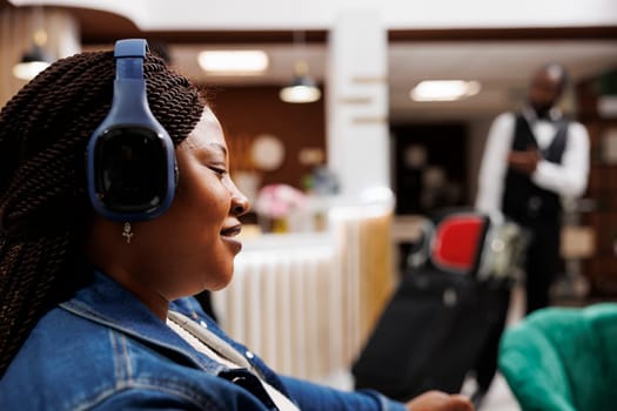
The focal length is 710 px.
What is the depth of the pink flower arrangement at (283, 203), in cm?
423.0
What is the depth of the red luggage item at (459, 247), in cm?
318.4
